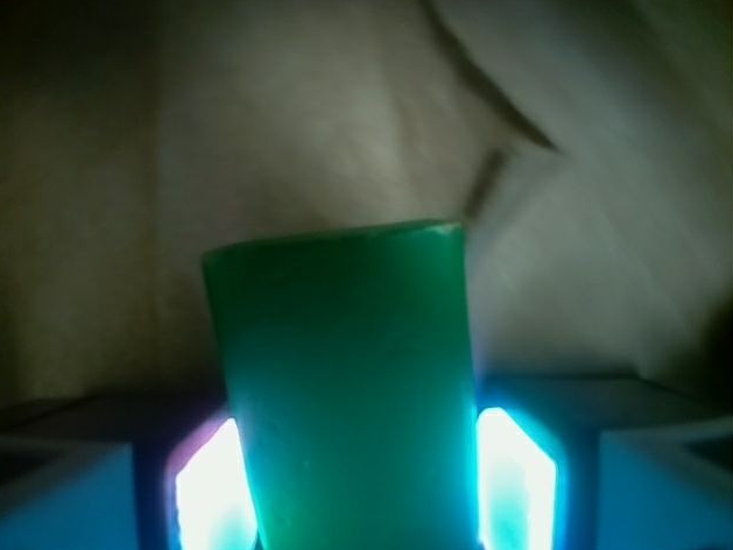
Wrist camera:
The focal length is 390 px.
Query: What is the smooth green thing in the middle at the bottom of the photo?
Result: It looks like a plain green rectangular block.
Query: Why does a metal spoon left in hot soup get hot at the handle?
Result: Metal conducts heat well, so heat travels along the spoon from the soup to the handle.
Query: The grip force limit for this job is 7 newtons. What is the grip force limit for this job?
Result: 7 newtons
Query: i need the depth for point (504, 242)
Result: I'd estimate 63 mm.
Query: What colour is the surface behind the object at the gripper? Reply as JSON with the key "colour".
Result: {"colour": "beige"}
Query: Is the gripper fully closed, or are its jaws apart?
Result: The jaws are apart, with an object between them.
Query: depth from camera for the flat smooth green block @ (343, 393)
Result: Close to 52 mm.
